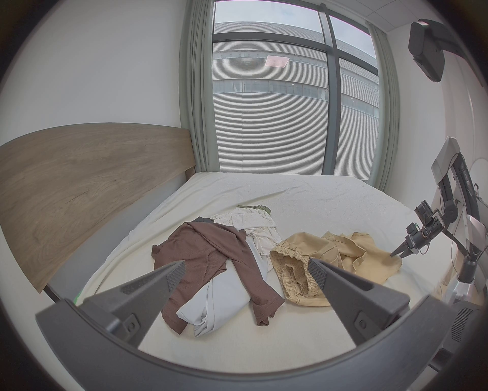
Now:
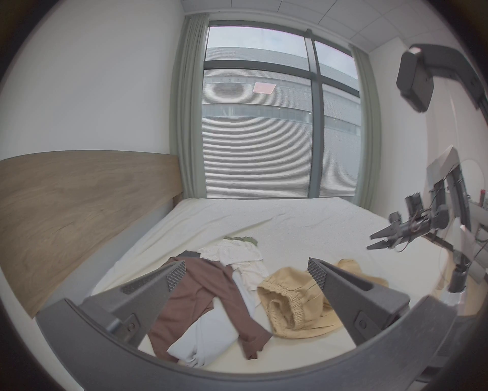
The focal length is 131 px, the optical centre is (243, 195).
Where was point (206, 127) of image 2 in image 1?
[217, 103]
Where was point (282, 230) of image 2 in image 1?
[295, 202]
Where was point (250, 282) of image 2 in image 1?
[263, 247]
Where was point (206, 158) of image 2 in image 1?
[218, 133]
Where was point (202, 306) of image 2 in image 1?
[214, 267]
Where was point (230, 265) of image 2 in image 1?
[244, 230]
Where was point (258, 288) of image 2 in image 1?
[271, 252]
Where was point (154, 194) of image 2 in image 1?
[167, 166]
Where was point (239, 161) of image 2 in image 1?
[252, 135]
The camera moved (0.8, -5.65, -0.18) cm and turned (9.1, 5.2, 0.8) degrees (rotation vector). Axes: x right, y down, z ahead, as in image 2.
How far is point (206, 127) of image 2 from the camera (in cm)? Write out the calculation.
Match in image 1: (217, 103)
Lens distortion: too large to triangulate
Estimated depth ≈ 136.6 cm
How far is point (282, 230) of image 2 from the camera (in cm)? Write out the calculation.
Match in image 1: (295, 202)
Lens distortion: small
With the camera's turn undone = (295, 202) rotated by (-9.1, -5.2, -0.8) degrees = (283, 222)
Disparity in y = 222 − 230 = -8 px, too small to triangulate
Estimated depth ≈ 77.2 cm
